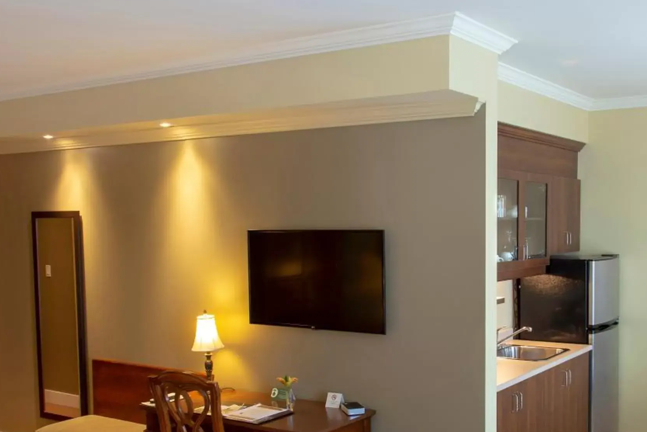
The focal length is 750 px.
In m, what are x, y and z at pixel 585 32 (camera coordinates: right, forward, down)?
(1.22, 3.44, -0.86)

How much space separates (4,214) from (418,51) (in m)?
3.71

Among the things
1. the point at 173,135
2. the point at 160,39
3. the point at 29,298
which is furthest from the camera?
the point at 29,298

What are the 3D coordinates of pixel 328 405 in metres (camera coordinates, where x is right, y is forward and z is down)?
(0.03, 3.94, 1.01)

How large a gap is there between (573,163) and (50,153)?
3.70 metres

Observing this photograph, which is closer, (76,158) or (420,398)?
(420,398)

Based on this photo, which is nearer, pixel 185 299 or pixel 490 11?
pixel 490 11

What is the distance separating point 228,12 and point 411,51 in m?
0.80

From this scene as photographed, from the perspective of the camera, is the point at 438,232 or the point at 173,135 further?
the point at 173,135

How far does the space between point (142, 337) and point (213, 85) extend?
1.80m

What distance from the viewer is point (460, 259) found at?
3557 mm

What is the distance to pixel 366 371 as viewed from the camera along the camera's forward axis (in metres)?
3.89

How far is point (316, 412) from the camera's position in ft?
12.6

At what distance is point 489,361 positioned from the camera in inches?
137

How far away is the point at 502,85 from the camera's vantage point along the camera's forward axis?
4285 mm

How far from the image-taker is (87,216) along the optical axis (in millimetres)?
5241

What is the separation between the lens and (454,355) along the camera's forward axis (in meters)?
3.57

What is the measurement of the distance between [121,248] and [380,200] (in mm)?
2033

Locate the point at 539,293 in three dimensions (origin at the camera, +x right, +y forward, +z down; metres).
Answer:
(1.50, 5.03, 0.53)

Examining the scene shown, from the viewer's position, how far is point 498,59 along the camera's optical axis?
3.96m

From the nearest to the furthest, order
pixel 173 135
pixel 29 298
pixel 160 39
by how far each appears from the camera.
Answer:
pixel 160 39, pixel 173 135, pixel 29 298

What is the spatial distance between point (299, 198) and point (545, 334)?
206 centimetres

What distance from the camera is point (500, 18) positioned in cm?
327
